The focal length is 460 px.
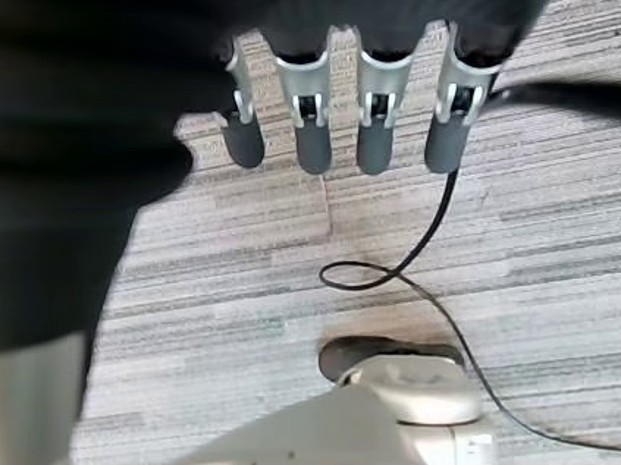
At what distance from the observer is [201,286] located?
2.295 feet

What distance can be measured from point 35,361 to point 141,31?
67 mm

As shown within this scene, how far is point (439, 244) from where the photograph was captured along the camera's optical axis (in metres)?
0.65

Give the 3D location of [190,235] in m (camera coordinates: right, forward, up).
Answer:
(-0.179, 0.699, -0.004)

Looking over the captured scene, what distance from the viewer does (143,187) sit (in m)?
0.07

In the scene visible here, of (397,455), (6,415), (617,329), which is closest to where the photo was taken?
(6,415)

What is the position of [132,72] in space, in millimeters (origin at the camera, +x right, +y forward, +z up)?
(-24, 63, 21)

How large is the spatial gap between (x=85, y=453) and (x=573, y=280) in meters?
0.78

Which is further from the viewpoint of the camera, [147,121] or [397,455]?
[397,455]

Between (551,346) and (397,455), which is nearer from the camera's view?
(397,455)

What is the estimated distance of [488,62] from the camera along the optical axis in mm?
112

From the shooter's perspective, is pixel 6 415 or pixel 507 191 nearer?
pixel 6 415

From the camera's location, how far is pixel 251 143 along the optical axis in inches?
7.51

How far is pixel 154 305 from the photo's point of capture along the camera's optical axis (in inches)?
28.14

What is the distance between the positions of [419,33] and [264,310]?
1.996 feet

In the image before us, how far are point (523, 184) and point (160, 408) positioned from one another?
0.63m

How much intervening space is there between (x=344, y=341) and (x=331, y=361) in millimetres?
34

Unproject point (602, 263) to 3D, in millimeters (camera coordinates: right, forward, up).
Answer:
(395, 614, -42)

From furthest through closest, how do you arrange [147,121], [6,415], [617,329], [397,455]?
[617,329]
[397,455]
[6,415]
[147,121]

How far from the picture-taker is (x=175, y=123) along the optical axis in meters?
0.07

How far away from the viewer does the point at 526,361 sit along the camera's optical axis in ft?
2.10

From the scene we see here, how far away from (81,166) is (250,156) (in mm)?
133

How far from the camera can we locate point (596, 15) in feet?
1.98
